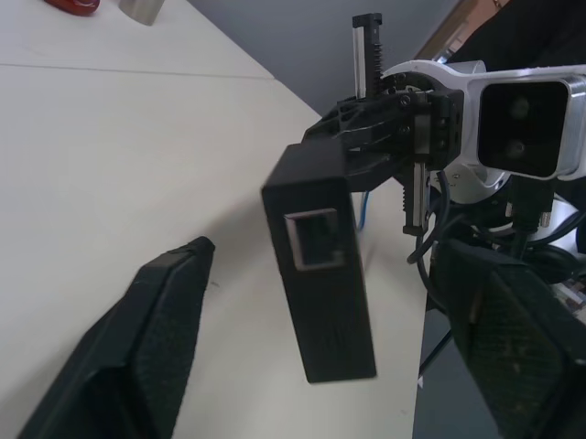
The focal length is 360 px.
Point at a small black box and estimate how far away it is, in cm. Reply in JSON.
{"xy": [306, 191], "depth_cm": 8.0}
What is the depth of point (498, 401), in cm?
7.3
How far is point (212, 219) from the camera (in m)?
0.27
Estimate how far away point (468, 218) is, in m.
0.33
